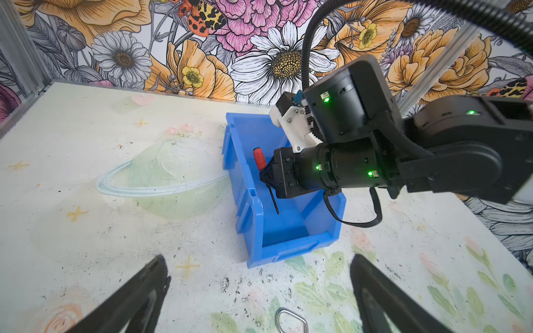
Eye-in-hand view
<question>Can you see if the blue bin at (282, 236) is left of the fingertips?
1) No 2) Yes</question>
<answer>1)</answer>
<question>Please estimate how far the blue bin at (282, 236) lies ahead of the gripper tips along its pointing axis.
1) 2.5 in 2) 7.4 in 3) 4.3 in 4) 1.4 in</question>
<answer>2)</answer>
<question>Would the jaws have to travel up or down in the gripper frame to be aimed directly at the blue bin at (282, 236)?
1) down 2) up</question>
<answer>1)</answer>
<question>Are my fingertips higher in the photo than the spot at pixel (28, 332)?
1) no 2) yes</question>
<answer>2)</answer>
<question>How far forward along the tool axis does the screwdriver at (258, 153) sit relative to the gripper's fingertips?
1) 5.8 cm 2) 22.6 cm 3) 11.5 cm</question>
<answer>2)</answer>
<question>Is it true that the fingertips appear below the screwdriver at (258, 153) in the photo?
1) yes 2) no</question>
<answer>1)</answer>
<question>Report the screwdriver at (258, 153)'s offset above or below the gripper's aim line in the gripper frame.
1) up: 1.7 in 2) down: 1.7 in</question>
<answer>2)</answer>
